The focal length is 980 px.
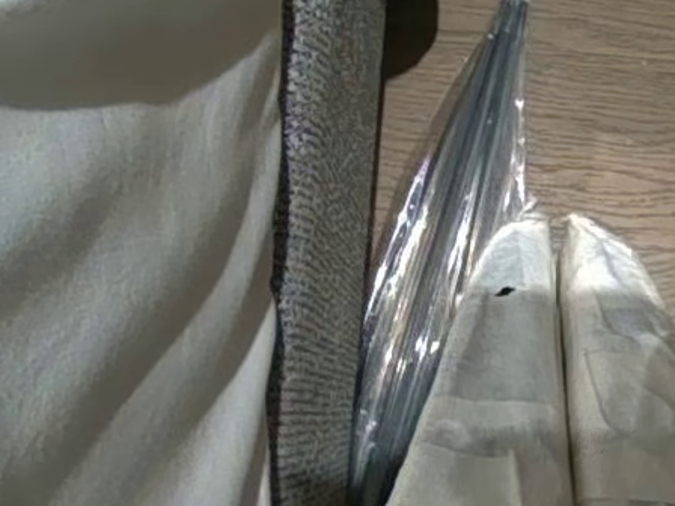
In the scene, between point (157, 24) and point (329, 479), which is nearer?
point (157, 24)

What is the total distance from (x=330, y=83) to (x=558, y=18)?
0.348 metres

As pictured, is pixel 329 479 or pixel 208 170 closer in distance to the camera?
pixel 208 170

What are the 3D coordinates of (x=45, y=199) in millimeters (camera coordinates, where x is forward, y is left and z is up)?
(172, 48, 9)

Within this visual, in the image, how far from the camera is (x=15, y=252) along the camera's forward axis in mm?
162

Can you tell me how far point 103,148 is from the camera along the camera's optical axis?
7.55 inches

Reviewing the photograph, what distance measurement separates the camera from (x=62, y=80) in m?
0.175

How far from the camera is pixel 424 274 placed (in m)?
0.642

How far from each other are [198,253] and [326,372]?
186 millimetres

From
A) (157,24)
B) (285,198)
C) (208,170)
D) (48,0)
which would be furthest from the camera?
(285,198)

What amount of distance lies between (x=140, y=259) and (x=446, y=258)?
45.2 cm

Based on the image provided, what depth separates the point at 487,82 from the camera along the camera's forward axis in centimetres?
66.7

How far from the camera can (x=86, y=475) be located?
0.200m

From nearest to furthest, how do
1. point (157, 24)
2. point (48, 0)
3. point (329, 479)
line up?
point (48, 0), point (157, 24), point (329, 479)

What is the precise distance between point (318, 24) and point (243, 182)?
0.118 metres

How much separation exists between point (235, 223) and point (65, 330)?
0.312ft

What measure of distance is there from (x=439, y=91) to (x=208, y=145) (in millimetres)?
458

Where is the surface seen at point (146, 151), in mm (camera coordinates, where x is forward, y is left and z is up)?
(211, 39, 21)

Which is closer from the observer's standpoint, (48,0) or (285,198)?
(48,0)

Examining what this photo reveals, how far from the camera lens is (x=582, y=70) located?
672 millimetres

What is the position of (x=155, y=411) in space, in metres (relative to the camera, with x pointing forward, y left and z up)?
(0.233, 0.042, -0.037)

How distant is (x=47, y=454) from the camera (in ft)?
0.581

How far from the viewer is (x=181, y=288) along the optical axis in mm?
229
